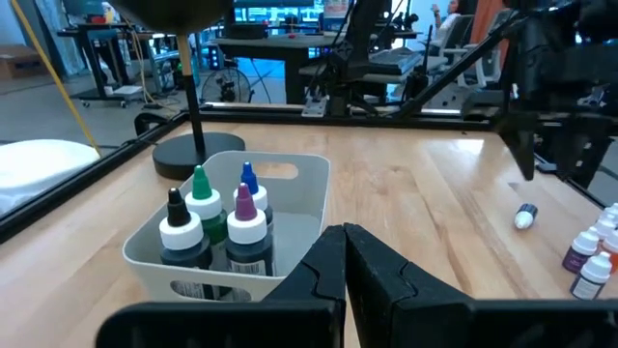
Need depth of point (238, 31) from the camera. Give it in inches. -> 48.3 in
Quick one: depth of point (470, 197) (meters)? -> 0.448 m
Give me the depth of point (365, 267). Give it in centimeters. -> 7.5 cm
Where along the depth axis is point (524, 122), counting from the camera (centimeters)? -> 35.4 cm
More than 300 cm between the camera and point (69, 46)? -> Yes
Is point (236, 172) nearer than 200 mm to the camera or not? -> No
